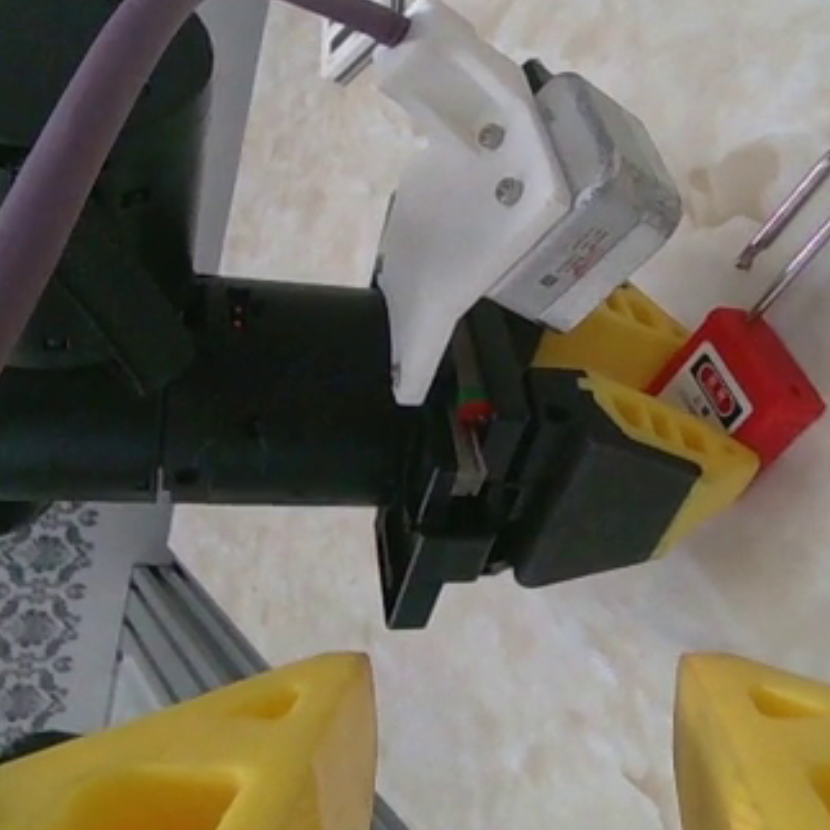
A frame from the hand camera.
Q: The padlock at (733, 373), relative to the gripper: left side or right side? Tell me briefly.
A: The answer is right.
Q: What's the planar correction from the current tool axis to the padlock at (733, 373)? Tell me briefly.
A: Go 2.4 in to the right and 2.5 in down.
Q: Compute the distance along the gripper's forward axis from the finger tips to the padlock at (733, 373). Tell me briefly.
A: I'd say 7.1 in.
